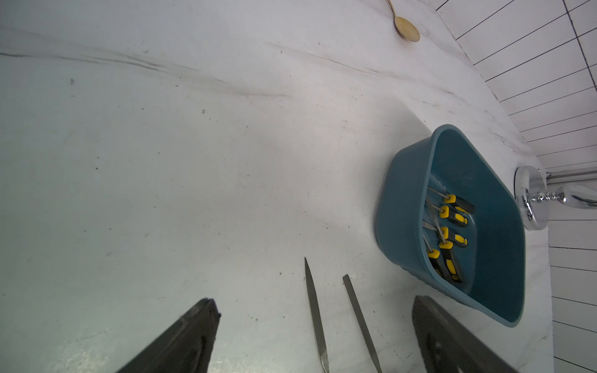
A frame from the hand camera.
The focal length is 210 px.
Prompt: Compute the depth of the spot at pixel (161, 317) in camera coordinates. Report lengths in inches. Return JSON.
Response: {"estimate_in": 5.4}

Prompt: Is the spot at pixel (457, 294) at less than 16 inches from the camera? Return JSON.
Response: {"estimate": true}

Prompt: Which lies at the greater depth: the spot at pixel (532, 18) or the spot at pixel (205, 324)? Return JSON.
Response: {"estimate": "spot at pixel (532, 18)"}

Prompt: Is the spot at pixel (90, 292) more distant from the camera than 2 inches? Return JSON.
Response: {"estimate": true}

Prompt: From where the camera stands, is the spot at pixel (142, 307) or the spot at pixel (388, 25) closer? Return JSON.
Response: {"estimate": "spot at pixel (142, 307)"}

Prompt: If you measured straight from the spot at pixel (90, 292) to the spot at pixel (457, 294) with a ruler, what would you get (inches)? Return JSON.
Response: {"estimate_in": 11.1}

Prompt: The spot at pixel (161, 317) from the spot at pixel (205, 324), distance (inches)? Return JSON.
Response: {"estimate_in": 3.5}

